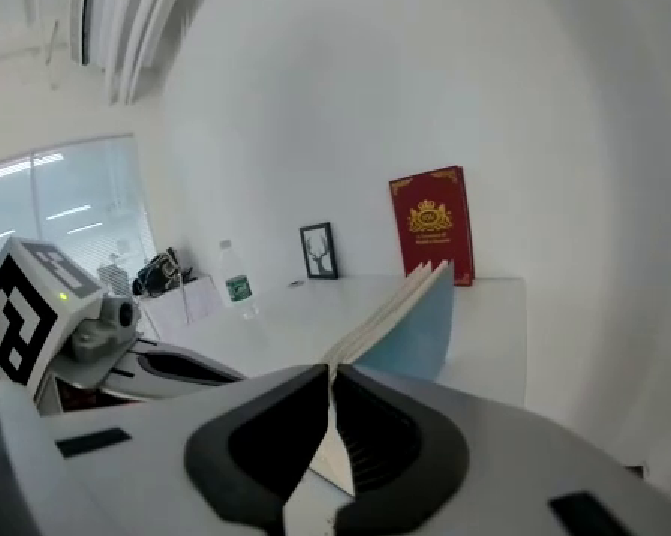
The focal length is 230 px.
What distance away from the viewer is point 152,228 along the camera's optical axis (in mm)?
1943

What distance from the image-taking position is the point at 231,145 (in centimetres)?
98.2

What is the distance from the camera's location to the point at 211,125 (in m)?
1.06

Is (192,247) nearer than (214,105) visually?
No

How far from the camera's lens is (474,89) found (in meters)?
0.35

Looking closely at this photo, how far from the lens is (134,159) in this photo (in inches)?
69.20

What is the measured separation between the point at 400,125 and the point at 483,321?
47.6 centimetres

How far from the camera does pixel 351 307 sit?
0.54 m

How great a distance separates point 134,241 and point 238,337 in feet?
7.75

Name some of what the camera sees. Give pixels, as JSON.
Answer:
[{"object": "upright pages", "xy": [403, 304]}]

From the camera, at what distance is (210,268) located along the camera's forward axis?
1.69m

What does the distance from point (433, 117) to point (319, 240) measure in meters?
0.52

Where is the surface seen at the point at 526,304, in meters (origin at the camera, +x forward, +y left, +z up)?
(0.341, -0.350, -0.071)

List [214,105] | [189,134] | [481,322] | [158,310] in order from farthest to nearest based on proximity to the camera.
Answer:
[158,310], [189,134], [214,105], [481,322]

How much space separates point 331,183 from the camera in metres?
0.69

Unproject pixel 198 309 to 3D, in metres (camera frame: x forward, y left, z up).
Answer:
(1.700, 1.135, -0.351)

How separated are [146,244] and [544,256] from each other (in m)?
2.90

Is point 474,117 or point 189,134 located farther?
point 189,134
